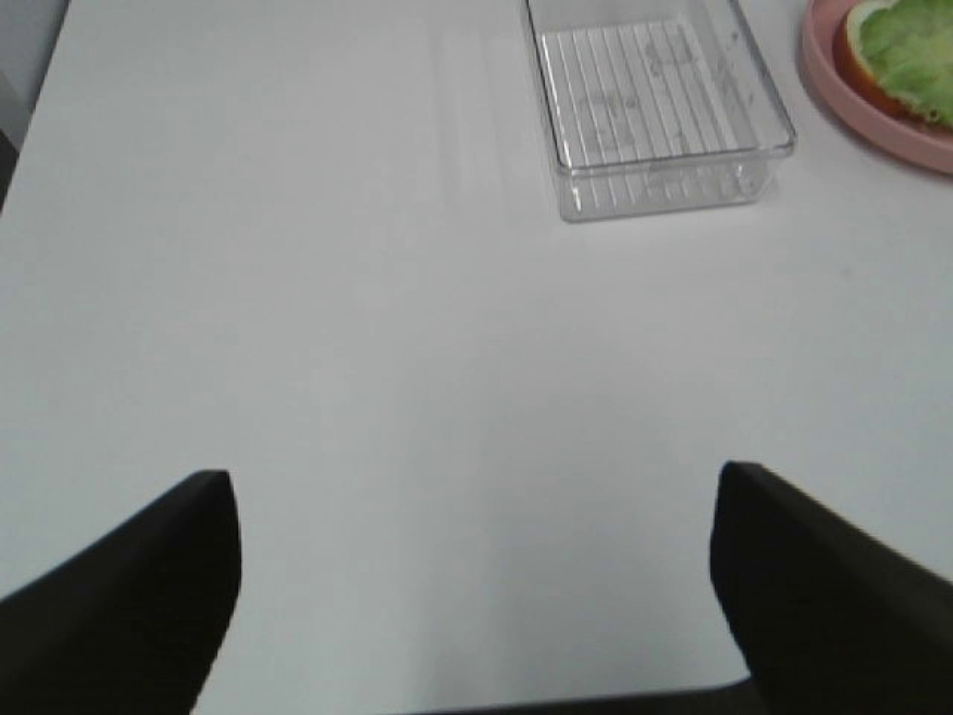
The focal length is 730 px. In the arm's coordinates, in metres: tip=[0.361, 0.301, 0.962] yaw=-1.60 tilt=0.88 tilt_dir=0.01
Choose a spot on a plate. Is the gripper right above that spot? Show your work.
Plate: pixel (915, 142)
Where the gripper would land: (483, 660)
Error right in the image ≈ 0.257 m
Error up in the image ≈ 0.283 m
Image right, in the arm's axes = (cos(yaw), sin(yaw)) = (cos(-1.60), sin(-1.60)) = (-0.029, -1.000)
Image up, in the arm's axes = (-sin(yaw), cos(yaw)) = (1.000, -0.029)
Move = error right · image right + error up · image up = 0.257 · (-0.029, -1.000) + 0.283 · (1.000, -0.029) = (0.276, -0.265) m
New position = tip + move = (0.361, 0.301) + (0.276, -0.265) = (0.637, 0.036) m
Distance to move = √(0.276² + (-0.265)²) = 0.383 m
Lined up (within 0.02 m)? 0.383 ≥ 0.02, so no
